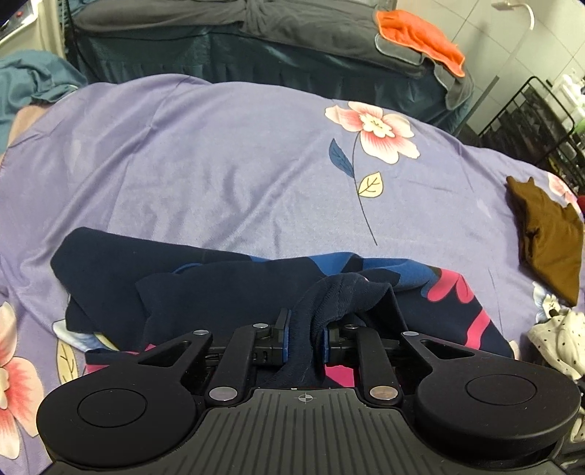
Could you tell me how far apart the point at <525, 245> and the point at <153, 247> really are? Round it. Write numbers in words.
twenty-two inches

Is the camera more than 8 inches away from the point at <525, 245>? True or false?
true

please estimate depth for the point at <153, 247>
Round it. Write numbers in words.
eight inches

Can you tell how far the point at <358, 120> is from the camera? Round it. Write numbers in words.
sixteen inches

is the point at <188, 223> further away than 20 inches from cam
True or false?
false

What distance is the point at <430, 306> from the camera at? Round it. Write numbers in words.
nine inches

